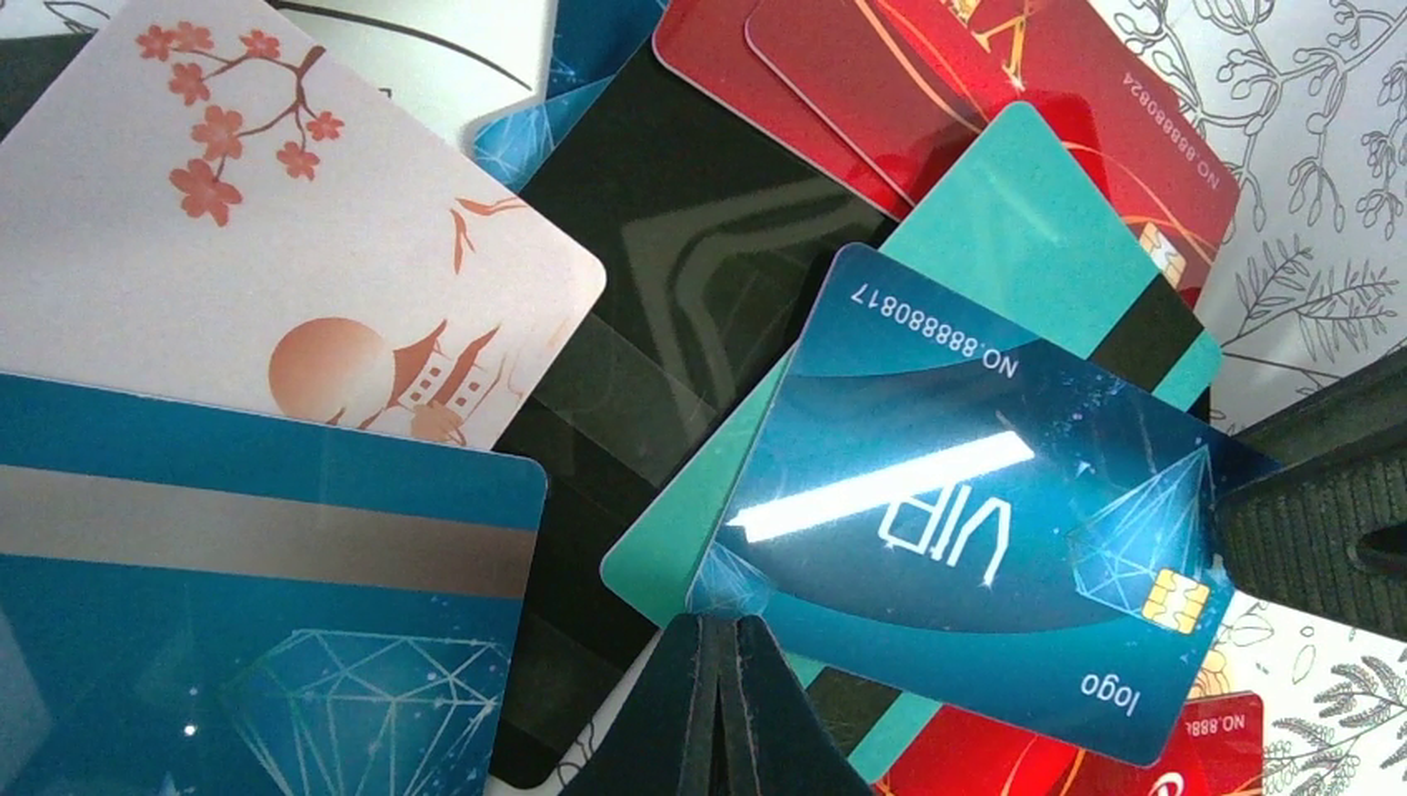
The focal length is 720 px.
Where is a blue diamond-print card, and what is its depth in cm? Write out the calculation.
Pixel: (964, 551)
Edges: (916, 692), (1066, 353)
Apparent size = √((1066 - 916)² + (692 - 353)²) = 371 px
Actual size ≈ 5.2 cm
Depth = focal length · actual size / apparent size = 720 · 5.2 / 371 = 10.1 cm
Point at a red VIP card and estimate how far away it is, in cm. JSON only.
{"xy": [701, 42], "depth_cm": 9.3}
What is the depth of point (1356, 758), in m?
0.15
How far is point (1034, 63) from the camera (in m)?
0.11
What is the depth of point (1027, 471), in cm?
10.1
